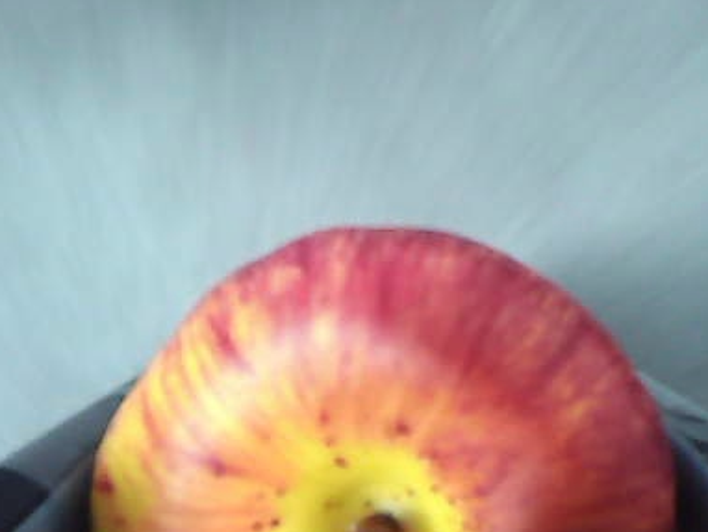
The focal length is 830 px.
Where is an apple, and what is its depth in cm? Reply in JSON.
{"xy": [384, 421], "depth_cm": 8.3}
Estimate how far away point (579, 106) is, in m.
0.223
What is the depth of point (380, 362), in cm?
8.4
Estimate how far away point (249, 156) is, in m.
0.223
